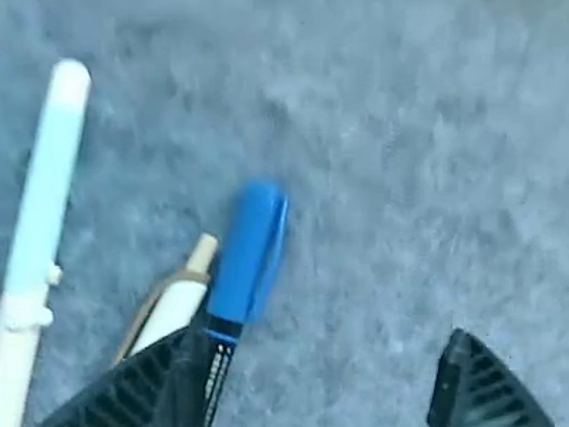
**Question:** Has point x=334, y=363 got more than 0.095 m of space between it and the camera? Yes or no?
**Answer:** Yes.

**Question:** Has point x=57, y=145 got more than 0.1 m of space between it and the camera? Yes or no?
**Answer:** Yes.

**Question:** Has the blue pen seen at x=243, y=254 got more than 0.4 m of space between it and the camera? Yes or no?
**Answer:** No.

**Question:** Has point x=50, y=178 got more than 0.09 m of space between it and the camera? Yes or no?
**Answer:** Yes.

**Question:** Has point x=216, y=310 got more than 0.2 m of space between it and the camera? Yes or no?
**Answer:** No.

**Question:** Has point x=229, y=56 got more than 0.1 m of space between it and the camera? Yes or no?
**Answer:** Yes.

